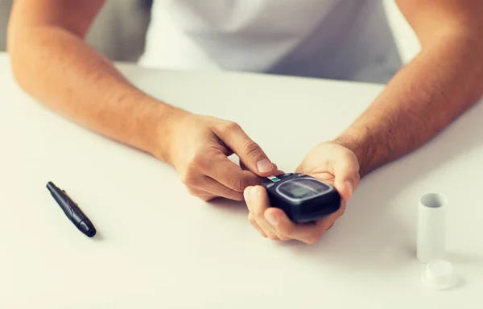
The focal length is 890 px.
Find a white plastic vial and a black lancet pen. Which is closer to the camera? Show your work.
White plastic vial: pixel (431, 227), depth ~ 83.2 cm
Black lancet pen: pixel (72, 210), depth ~ 93.2 cm
Depths: 83.2 < 93.2
Closer: white plastic vial
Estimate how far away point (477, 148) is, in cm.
100.6
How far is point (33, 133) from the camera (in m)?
1.091
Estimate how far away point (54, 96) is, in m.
1.128
